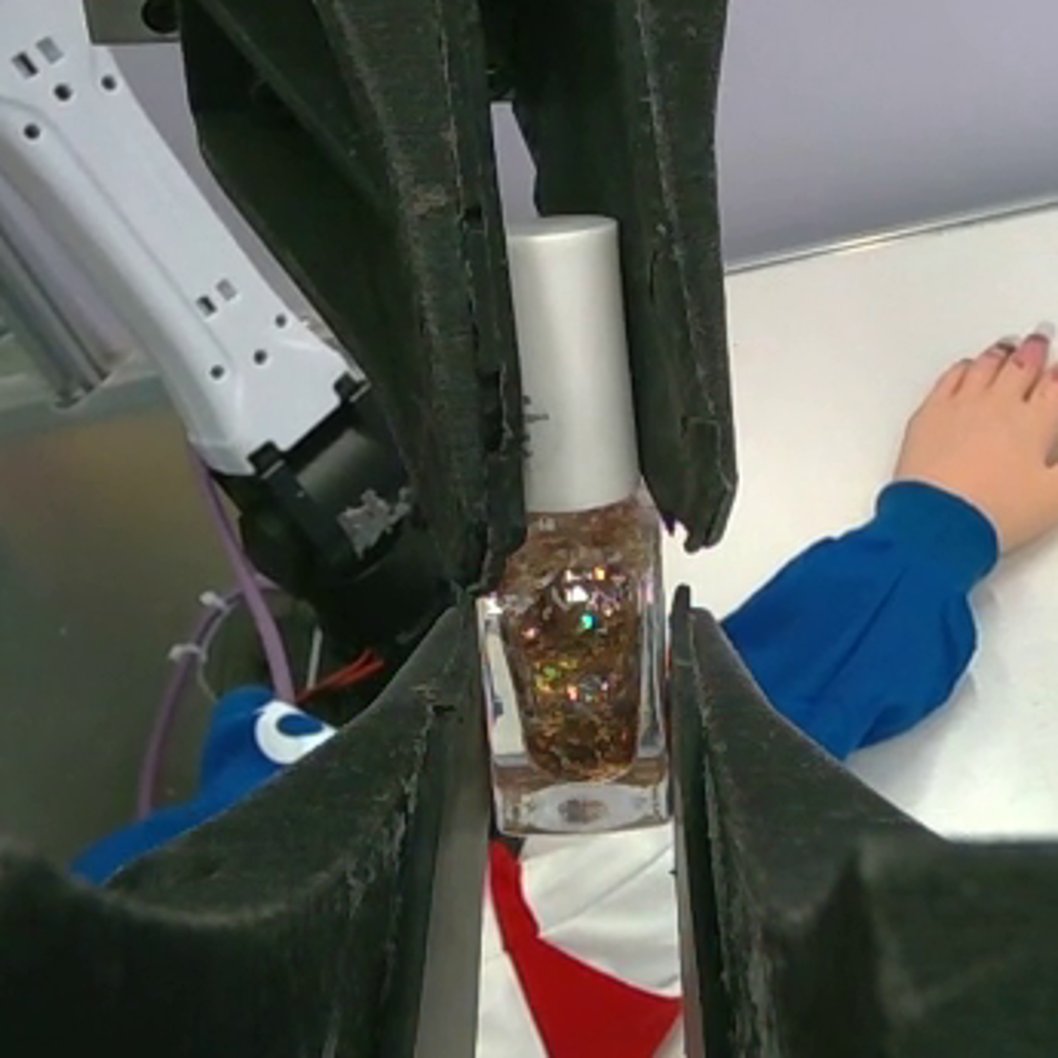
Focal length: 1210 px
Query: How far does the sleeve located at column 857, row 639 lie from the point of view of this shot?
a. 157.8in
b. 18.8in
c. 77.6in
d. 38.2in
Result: b
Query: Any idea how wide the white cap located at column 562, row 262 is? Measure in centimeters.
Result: 1.1cm
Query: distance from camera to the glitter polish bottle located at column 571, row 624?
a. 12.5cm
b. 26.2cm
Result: a
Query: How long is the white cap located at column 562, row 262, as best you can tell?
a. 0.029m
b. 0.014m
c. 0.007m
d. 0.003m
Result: a
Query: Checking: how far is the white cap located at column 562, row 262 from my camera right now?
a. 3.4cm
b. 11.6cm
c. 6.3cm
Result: b
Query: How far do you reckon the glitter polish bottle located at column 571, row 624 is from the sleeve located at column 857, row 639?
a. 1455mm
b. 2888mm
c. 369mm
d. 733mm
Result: c
